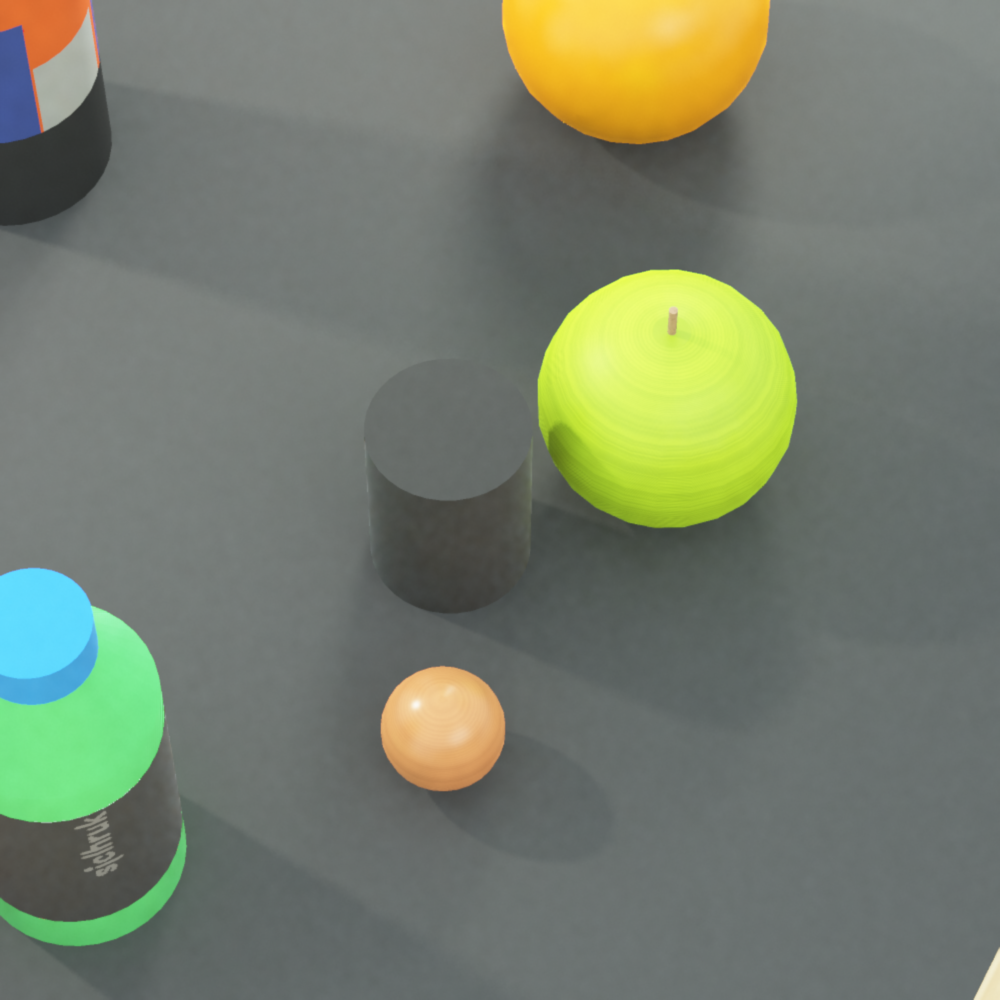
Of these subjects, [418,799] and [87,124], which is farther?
[87,124]

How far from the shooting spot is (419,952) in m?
0.91

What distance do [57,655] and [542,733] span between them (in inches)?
6.85

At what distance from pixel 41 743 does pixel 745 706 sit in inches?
8.35

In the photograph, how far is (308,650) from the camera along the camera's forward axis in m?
0.96

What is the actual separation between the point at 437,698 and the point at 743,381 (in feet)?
0.39

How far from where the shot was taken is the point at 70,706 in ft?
2.72

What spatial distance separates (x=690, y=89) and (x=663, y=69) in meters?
0.01

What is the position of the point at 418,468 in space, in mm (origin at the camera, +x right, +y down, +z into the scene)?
(-22, -8, 917)

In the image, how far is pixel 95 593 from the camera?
966mm

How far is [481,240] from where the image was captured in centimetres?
102.9

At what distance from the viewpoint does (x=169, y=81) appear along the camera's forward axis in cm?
106.1

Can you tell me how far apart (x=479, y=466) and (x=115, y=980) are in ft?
0.54

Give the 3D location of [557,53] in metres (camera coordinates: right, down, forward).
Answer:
(0.017, -0.129, 1.002)

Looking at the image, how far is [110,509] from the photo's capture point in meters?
0.98

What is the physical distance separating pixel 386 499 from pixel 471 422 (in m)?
0.03

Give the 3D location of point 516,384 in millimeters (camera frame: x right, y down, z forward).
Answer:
(5, -33, 1003)

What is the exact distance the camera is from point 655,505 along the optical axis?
94.0cm

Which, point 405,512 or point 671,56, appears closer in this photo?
point 405,512

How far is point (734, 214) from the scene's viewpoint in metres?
1.03
